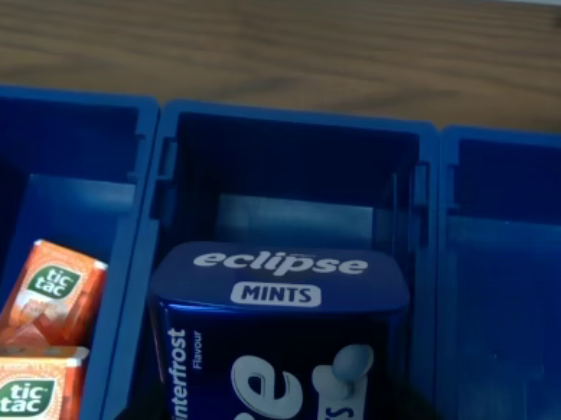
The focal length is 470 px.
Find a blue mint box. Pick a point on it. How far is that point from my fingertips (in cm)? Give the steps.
Where the fingertips would meet: at (291, 367), depth ≈ 9.9 cm
Blue mint box: at (279, 318), depth ≈ 6.2 cm
Ahead = object depth - fingertip depth = 6.2 - 9.9 = -3.7 cm
Right of the fingertips ≈ -0.2 cm
Down from the fingertips ≈ -1.8 cm
Straight-line distance = √(ahead² + right² + down²) = √((-3.7)² + (-0.2)² + (-1.8)²) = 4.1 cm
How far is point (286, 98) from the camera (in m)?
0.264
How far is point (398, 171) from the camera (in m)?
0.192
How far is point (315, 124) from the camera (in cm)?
17.3
